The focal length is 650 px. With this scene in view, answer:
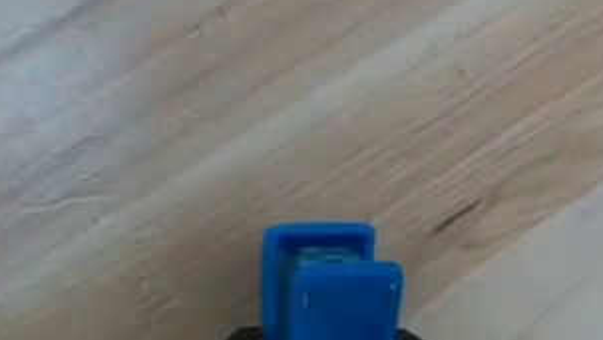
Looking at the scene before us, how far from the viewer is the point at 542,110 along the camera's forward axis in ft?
0.417

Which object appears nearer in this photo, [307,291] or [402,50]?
[307,291]

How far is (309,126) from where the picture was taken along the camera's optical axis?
11.7cm

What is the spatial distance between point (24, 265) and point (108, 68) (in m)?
0.036

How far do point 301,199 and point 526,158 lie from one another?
0.044 m

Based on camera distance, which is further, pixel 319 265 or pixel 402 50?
pixel 402 50

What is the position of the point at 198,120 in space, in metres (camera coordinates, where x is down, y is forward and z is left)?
(-0.008, 0.113, 0.018)

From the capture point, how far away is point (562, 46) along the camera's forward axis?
130 mm

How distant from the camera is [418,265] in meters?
0.119

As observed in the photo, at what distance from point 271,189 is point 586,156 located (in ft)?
0.204

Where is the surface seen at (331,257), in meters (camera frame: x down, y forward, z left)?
(0.013, 0.095, -0.004)

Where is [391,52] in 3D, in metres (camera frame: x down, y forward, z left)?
(-0.021, 0.122, -0.016)

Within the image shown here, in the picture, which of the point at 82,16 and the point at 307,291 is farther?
the point at 82,16

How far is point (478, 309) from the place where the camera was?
0.120m

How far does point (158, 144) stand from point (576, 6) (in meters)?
0.084

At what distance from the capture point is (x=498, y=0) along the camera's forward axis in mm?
128

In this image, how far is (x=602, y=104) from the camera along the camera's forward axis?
0.427ft

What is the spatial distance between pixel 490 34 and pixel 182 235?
0.069m

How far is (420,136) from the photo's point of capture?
12.1 centimetres

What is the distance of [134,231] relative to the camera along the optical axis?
109 mm

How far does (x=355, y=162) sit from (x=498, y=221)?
30 mm
